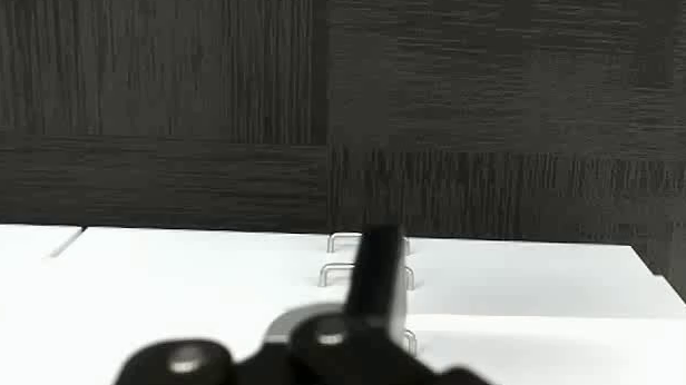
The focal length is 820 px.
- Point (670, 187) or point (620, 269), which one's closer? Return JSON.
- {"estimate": "point (620, 269)"}
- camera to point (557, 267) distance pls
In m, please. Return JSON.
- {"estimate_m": 1.09}
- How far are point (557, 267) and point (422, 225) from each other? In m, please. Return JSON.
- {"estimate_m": 0.28}
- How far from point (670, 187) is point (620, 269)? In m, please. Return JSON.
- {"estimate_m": 0.26}
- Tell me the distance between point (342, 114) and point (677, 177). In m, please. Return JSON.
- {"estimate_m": 0.55}
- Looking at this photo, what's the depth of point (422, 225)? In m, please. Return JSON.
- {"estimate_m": 1.32}
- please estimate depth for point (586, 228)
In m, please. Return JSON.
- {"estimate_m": 1.30}
